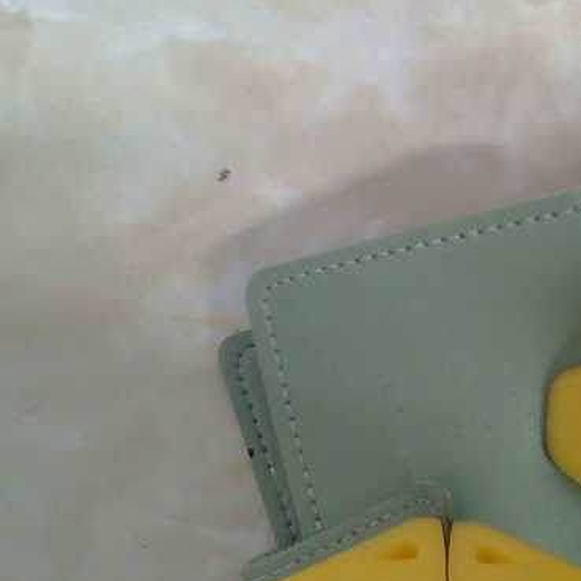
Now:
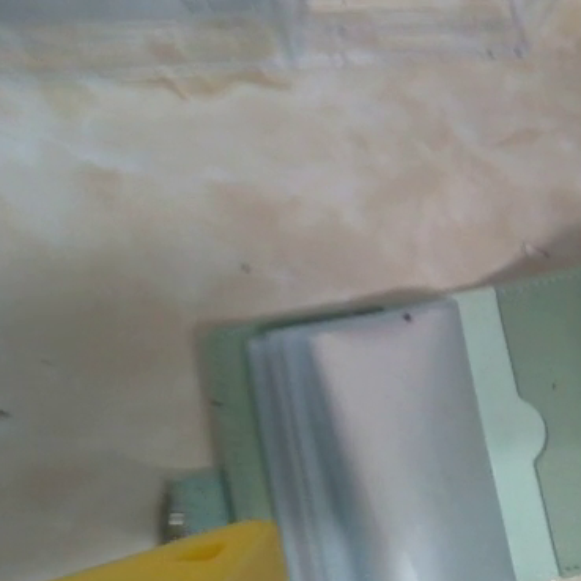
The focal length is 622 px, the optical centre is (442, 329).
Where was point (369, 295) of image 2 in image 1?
[419, 224]
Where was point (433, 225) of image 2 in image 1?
[528, 121]
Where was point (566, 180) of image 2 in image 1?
out of view
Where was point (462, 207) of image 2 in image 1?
[575, 94]
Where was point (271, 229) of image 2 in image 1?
[270, 115]
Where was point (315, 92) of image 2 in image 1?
out of view
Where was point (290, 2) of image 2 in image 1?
out of view
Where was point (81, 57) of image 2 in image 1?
out of view
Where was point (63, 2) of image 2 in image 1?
out of view
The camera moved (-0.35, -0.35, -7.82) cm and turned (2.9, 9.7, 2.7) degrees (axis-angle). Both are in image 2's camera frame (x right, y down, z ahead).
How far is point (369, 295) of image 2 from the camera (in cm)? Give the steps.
Same point in image 1: (419, 224)
Lens distortion: small
With the camera's turn undone = (419, 224) rotated by (-2.9, -9.7, -2.7) degrees = (308, 258)
Parallax in x = 308 - 369 = -61 px
Pixels from centre = 308 - 442 = -134 px
Depth = (focal length × move right - pixels from centre × move ahead) / parallax = (622 × (-0.35) - (-134) × (-7.82)) / (-61) = (-217.7 - 1047.88) / (-61) = -1265.58 / (-61) = 20.7 cm
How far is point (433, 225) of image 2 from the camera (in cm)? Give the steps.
Same point in image 1: (528, 121)
Lens distortion: small
With the camera's turn undone = (528, 121) rotated by (-2.9, -9.7, -2.7) degrees = (413, 156)
Parallax in y = 156 - 225 = -69 px
Pixels from centre = 156 - 329 = -173 px
Depth = (focal length × move down - pixels from centre × move ahead) / parallax = (622 × (-0.35) - (-173) × (-7.82)) / (-69) = (-217.7 - 1352.86) / (-69) = -1570.56 / (-69) = 22.8 cm
